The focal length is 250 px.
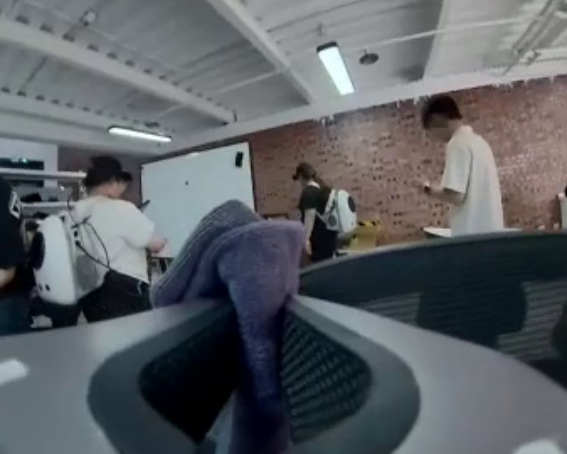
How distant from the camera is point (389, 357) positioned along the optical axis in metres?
0.07

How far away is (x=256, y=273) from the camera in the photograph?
9.4 cm

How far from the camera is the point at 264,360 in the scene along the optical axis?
99 mm

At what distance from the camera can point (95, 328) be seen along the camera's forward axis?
6.5 cm

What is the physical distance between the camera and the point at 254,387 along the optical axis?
10.2cm

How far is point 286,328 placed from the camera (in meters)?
0.10

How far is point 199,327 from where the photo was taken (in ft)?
0.27
